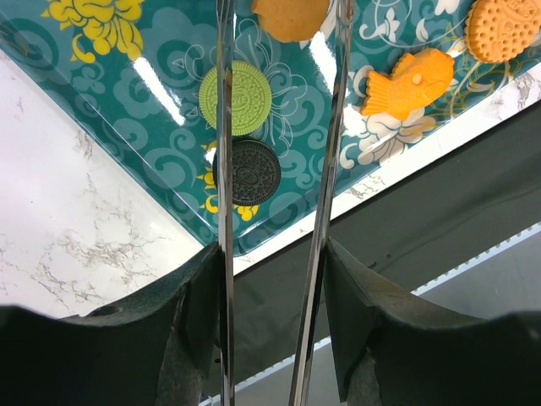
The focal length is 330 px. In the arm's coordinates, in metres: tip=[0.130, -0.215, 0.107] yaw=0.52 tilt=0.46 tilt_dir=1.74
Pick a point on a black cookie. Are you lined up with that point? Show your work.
Black cookie: pixel (256, 165)
Where the gripper would land: (252, 179)
Gap right in the image ≈ 0.003 m
Gap up in the image ≈ 0.010 m
Image right, in the arm's axes = (cos(yaw), sin(yaw)) = (cos(0.52), sin(0.52)) = (0.868, 0.497)
Image up, in the arm's axes = (-sin(yaw), cos(yaw)) = (-0.497, 0.868)
Move = gap right × image right + gap up × image up = 0.003 × (0.868, 0.497) + 0.010 × (-0.497, 0.868) = (-0.002, 0.010) m
Target = tip + move = (0.130, -0.215) + (-0.002, 0.010) = (0.128, -0.205) m
Length of the move = √((-0.002)² + 0.010²) = 0.010 m
Lined up (within 0.02 m)? 0.010 < 0.02, so yes
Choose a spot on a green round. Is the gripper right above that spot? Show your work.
Green round: pixel (252, 95)
Where the gripper would land: (252, 179)
Gap right in the image ≈ 0.002 m
Gap up in the image ≈ 0.054 m
Image right, in the arm's axes = (cos(yaw), sin(yaw)) = (cos(0.52), sin(0.52)) = (0.868, 0.497)
Image up, in the arm's axes = (-sin(yaw), cos(yaw)) = (-0.497, 0.868)
Move = gap right × image right + gap up × image up = 0.002 × (0.868, 0.497) + 0.054 × (-0.497, 0.868) = (-0.025, 0.048) m
Target = tip + move = (0.130, -0.215) + (-0.025, 0.048) = (0.105, -0.167) m
Length of the move = √((-0.025)² + 0.048²) = 0.054 m
Lined up (within 0.02 m)? 0.054 ≥ 0.02, so no
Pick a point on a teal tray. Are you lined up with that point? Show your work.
Teal tray: pixel (122, 63)
Where the gripper would land: (252, 179)
Gap right in the image ≈ -0.070 m
Gap up in the image ≈ 0.072 m
Image right, in the arm's axes = (cos(yaw), sin(yaw)) = (cos(0.52), sin(0.52)) = (0.868, 0.497)
Image up, in the arm's axes = (-sin(yaw), cos(yaw)) = (-0.497, 0.868)
Move = gap right × image right + gap up × image up = -0.070 × (0.868, 0.497) + 0.072 × (-0.497, 0.868) = (-0.097, 0.028) m
Target = tip + move = (0.130, -0.215) + (-0.097, 0.028) = (0.033, -0.187) m
Length of the move = √((-0.097)² + 0.028²) = 0.101 m
Lined up (within 0.02 m)? 0.101 ≥ 0.02, so no
